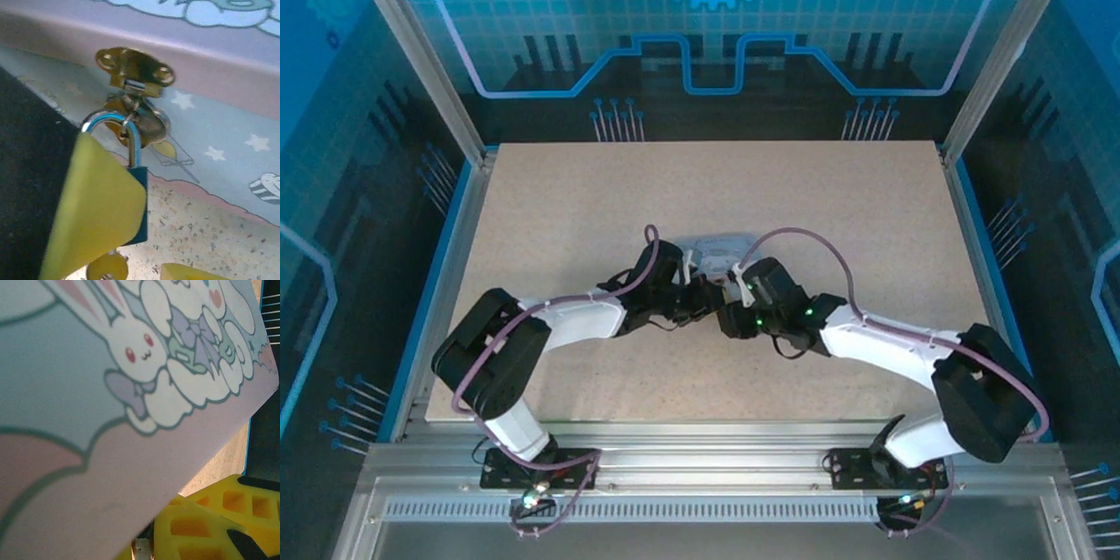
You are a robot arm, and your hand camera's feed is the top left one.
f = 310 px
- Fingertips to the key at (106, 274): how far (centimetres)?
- 0.4 cm
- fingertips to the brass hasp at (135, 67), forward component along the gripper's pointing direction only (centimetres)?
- 1.5 cm
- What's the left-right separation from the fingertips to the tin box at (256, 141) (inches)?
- right by 1.6 in
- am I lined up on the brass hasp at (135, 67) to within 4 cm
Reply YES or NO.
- NO
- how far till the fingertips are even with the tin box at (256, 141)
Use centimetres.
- 1.0 cm
